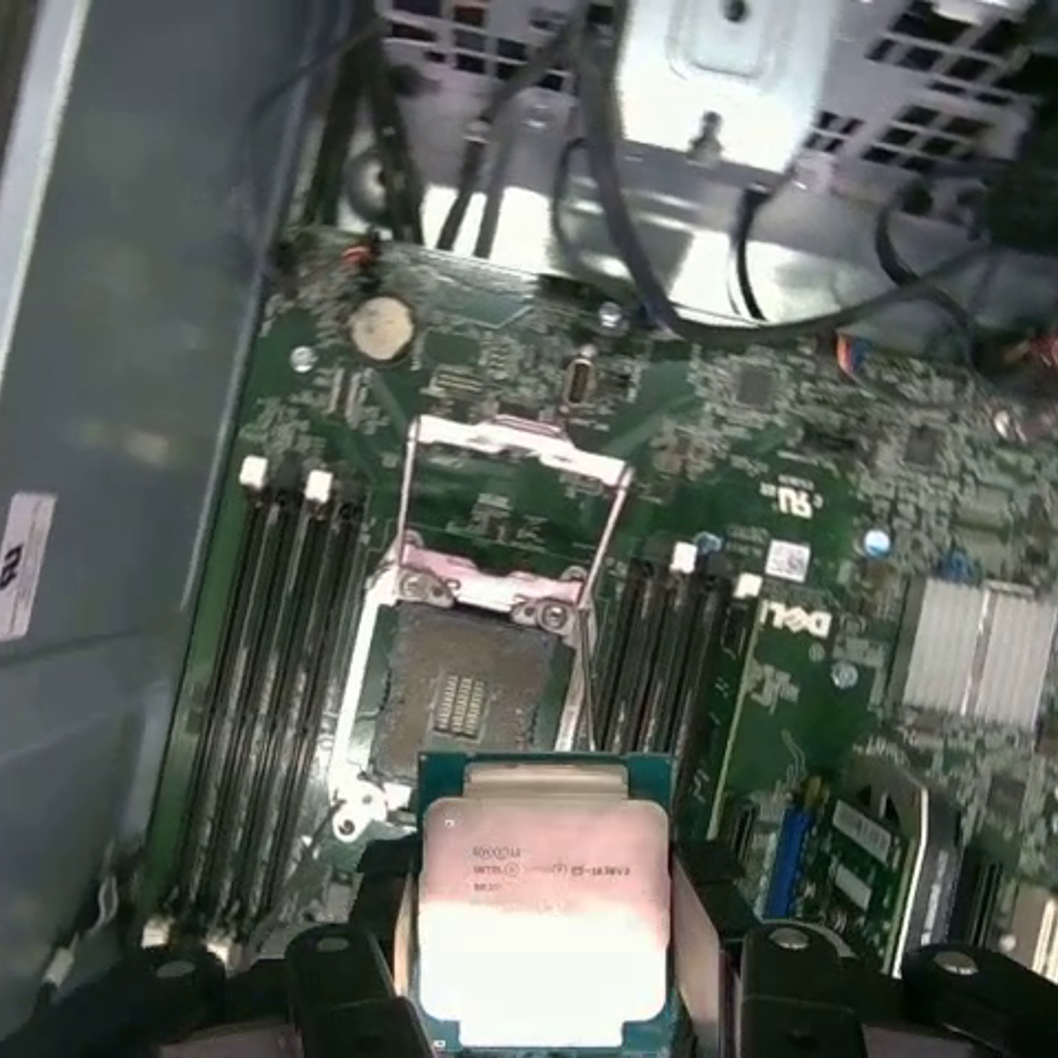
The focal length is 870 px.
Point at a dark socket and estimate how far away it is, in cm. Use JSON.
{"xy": [466, 695], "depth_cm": 28.3}
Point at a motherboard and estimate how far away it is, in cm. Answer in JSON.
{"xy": [829, 664], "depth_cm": 28.9}
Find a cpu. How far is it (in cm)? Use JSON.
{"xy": [547, 904], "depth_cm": 14.6}
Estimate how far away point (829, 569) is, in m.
0.289
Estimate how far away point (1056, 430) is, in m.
0.290
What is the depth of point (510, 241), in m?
0.304
